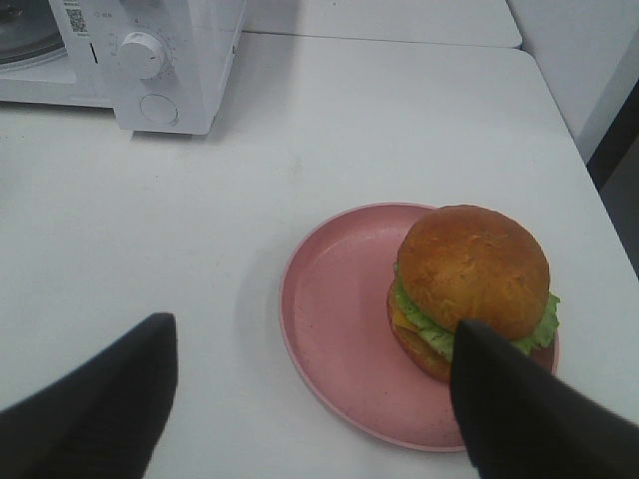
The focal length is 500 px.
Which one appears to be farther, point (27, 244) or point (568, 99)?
point (568, 99)

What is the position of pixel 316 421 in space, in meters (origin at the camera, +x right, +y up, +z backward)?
(-0.003, -0.137, -0.343)

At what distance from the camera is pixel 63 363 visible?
0.363 m

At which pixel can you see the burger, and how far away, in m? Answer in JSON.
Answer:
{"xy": [470, 285], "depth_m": 0.315}

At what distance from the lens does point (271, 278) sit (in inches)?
16.40

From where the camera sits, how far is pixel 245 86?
0.594m

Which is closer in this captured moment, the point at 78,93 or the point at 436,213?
the point at 436,213

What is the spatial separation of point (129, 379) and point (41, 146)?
0.504 meters

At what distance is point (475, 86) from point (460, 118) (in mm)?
70

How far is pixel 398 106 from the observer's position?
0.583 m

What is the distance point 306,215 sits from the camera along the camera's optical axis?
1.526ft

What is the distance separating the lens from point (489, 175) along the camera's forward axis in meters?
0.513

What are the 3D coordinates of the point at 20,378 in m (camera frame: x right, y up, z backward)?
(-0.211, -0.111, -0.355)

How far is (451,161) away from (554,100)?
0.184m

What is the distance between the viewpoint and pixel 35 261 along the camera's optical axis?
16.52 inches

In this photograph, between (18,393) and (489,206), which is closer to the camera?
(18,393)

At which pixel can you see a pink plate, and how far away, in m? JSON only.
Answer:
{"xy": [335, 308], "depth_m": 0.398}

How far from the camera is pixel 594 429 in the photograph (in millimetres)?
76

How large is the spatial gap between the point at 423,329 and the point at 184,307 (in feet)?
0.614
